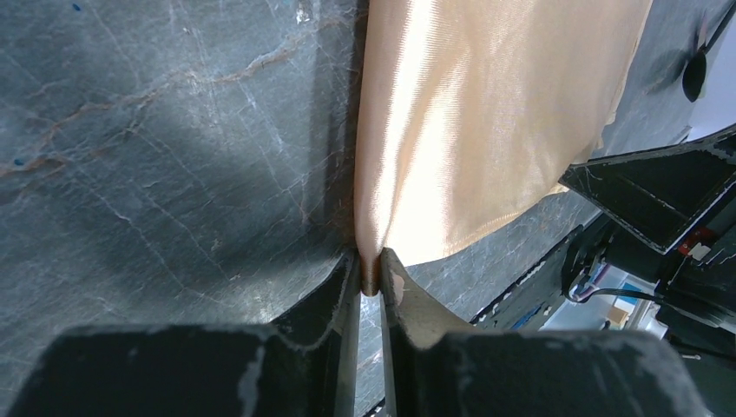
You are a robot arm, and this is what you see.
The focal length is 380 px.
Operator: Pick the nearer of point (293, 250) and point (139, 262).
Robot: point (139, 262)
Operator: Pick the nearer of point (635, 50) and point (693, 86).
Robot: point (635, 50)
Operator: Pick the nearer of point (463, 200) and point (279, 223).
Robot: point (279, 223)
Operator: What's the camera depth reading for point (367, 81) in centimeters?
Robot: 12.4 cm
Operator: What's the as-the-crow-flies distance from point (279, 223) to point (367, 81) in centimeters?
Robot: 5.6 cm
